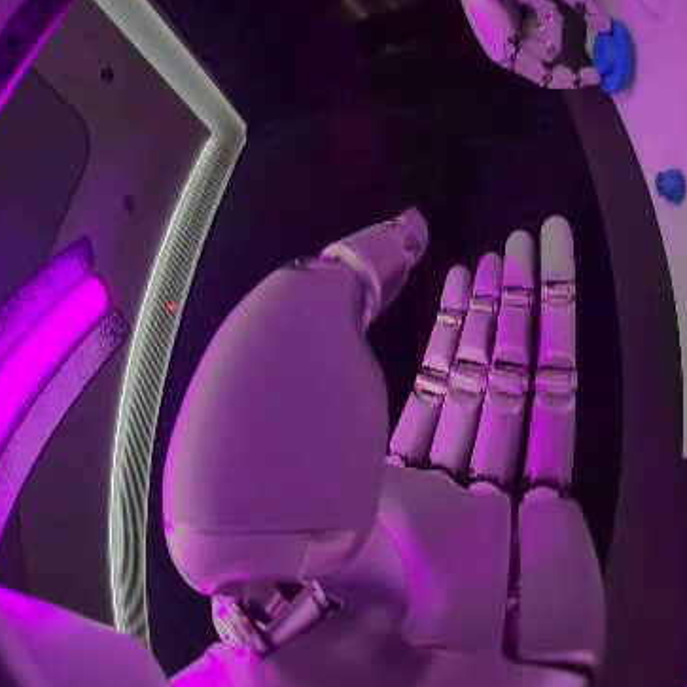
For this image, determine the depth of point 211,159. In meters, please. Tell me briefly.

Roughly 1.38 m from the viewpoint.

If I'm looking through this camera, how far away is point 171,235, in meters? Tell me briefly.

Estimated at 1.22 m.

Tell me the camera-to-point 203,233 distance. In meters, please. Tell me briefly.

Its depth is about 1.37 m.

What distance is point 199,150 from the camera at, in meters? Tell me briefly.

Its depth is about 1.35 m.

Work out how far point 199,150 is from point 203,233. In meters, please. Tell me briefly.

Roughly 0.48 m in a straight line.

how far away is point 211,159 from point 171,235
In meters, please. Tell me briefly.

I get 0.50 m.

